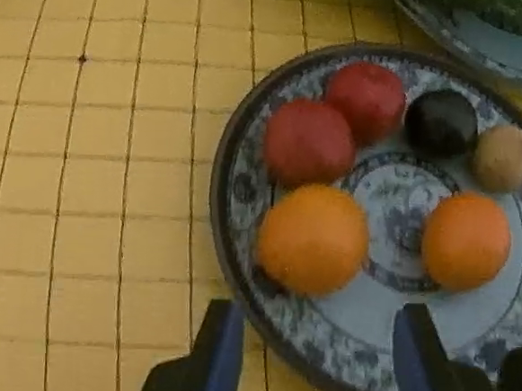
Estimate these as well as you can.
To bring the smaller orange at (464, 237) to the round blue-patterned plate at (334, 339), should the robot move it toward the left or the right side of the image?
left
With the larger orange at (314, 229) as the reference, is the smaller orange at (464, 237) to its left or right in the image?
right
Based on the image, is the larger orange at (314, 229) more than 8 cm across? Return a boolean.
False
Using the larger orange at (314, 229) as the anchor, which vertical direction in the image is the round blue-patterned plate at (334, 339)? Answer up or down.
down
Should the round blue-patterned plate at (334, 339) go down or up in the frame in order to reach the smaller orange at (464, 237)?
up
